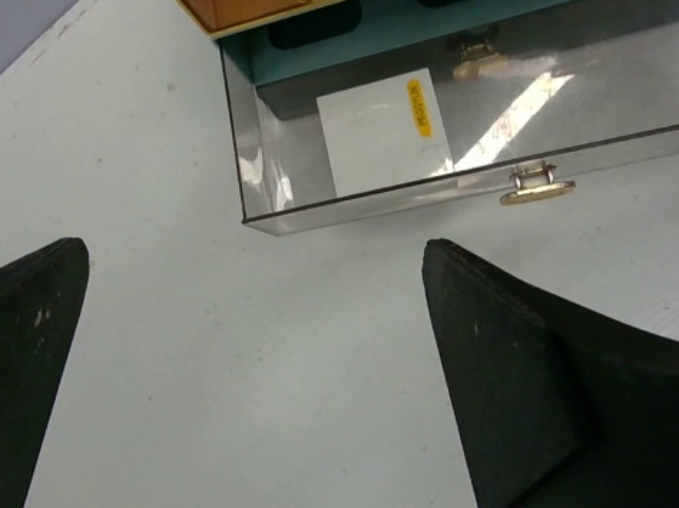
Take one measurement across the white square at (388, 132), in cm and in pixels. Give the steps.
Physical size ≈ 7.4 cm
Opposite edges: (326, 148), (440, 119)
Apparent size = √((440 − 326)² + (148 − 119)²) = 118 px
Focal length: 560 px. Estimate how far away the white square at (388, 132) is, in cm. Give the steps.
Distance from the camera = focal length × physical size / apparent size = 560 × 7.4 / 118 = 35.1 cm
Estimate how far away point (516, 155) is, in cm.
42.9
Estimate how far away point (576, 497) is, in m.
0.08
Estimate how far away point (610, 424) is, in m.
0.07
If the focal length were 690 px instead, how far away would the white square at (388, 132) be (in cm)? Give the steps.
Distance from the camera = focal length × physical size / apparent size = 690 × 7.4 / 118 = 43.3 cm
